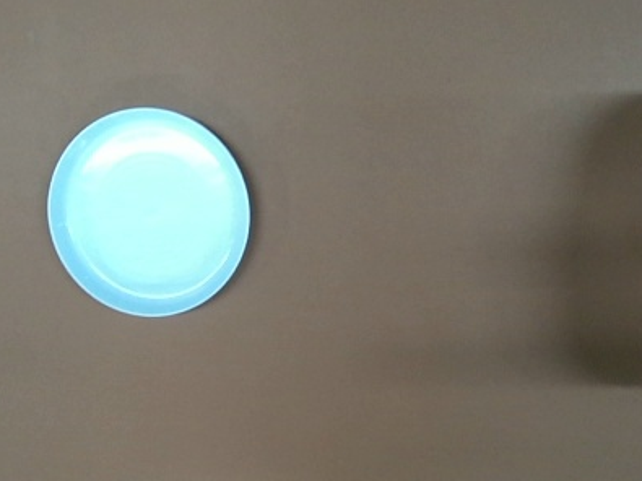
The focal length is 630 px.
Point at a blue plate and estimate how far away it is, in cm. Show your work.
Pixel: (151, 213)
Opposite edges: (149, 108), (149, 316)
Span in pixels = 316 - 108 = 208 px
Actual span ≈ 18.6 cm
Depth = focal length * actual span / span in pixels = 630 * 18.6 / 208 = 56.3 cm
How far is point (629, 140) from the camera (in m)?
0.533
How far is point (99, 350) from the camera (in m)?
0.615
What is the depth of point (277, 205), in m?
0.571
